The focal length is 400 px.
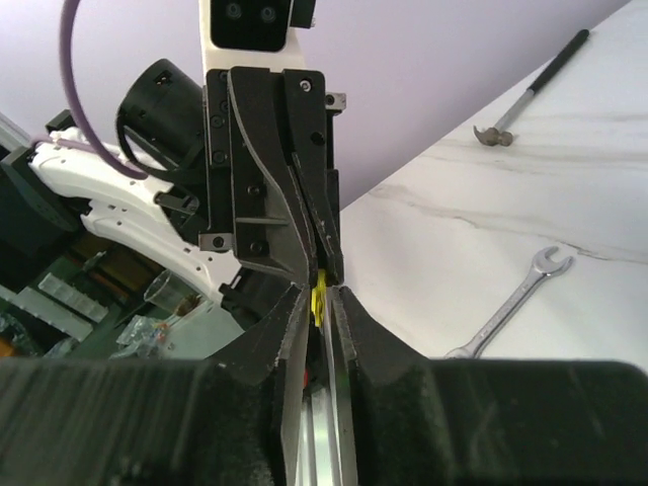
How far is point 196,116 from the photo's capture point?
0.267 meters

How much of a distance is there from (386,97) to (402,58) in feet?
0.225

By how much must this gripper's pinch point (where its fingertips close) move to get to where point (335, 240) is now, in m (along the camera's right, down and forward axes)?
(0.009, -0.020, 0.004)

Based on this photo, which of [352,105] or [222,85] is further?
[352,105]

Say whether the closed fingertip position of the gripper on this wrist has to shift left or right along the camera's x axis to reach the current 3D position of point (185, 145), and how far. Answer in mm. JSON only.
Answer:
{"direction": "left", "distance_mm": 90}

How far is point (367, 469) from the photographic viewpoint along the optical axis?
0.210 ft

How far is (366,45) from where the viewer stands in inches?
25.73

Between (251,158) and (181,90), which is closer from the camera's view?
(251,158)

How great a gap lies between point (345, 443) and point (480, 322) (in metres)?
0.360

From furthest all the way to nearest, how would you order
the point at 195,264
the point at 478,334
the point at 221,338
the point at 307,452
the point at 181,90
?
1. the point at 221,338
2. the point at 195,264
3. the point at 307,452
4. the point at 478,334
5. the point at 181,90

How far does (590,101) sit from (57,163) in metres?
0.636

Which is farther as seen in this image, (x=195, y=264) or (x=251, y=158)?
(x=195, y=264)

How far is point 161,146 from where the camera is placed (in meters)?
0.274

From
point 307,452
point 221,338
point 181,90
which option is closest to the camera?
point 181,90

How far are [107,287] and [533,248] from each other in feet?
14.394

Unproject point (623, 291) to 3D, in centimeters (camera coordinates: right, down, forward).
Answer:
(25.4, 3.9, 33.7)

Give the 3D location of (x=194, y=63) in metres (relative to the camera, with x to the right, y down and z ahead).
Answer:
(-0.216, -0.299, 0.647)

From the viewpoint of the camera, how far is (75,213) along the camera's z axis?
468mm

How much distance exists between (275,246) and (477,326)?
30.0cm

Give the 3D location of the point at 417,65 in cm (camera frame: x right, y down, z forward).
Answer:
(15.5, -30.8, 67.4)

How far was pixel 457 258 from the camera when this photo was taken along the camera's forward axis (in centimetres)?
49.1

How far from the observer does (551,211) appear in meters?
0.443

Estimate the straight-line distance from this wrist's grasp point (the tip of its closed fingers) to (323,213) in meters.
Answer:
0.034

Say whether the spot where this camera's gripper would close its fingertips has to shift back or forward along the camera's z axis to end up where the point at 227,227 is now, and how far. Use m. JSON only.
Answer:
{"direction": "forward", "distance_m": 0.070}

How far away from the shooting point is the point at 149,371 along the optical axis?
0.108 feet

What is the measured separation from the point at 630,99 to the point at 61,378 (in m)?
0.617

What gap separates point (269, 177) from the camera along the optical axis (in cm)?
17.2
